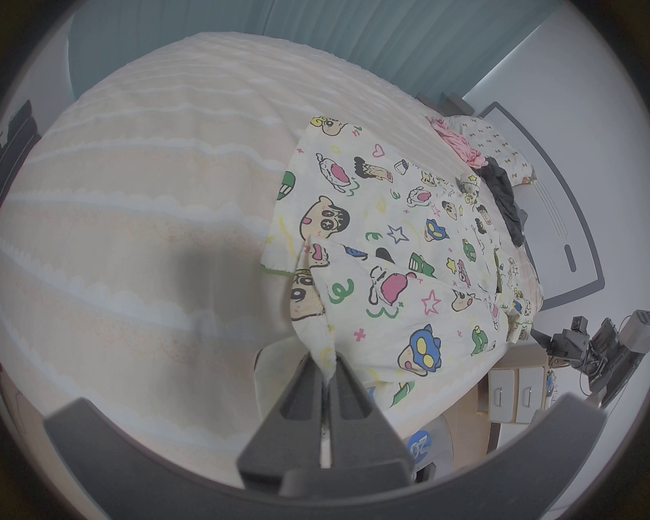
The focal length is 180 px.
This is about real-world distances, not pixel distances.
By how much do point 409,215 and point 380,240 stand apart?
0.248 feet

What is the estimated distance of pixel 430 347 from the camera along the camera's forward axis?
119 millimetres

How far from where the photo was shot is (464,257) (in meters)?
0.25

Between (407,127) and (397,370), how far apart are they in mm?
564

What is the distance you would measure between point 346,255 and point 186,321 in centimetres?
11.5

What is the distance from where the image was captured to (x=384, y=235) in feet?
0.58

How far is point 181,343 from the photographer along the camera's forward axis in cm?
8.3

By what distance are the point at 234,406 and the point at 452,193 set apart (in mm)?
444

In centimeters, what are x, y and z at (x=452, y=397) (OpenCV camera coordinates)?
(15.7, 16.9, 14.9)

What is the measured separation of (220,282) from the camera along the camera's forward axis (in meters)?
0.11

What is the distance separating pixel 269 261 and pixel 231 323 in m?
0.05

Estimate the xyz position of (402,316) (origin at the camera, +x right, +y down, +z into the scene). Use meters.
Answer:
(0.057, 0.042, 0.120)

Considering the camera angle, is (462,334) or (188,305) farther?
(462,334)

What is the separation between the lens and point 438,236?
0.22 m

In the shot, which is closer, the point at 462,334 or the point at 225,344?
the point at 225,344

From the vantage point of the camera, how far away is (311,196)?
0.16 m

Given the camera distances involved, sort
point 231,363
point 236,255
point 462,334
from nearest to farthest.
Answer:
point 231,363 → point 236,255 → point 462,334

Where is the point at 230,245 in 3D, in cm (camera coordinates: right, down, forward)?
(-6.8, -1.1, 11.7)

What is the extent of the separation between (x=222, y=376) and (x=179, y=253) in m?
0.09

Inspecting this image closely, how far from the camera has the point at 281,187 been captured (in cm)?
15.0

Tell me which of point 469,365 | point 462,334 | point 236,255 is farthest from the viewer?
point 469,365

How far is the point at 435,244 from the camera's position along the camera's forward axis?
20.8 centimetres
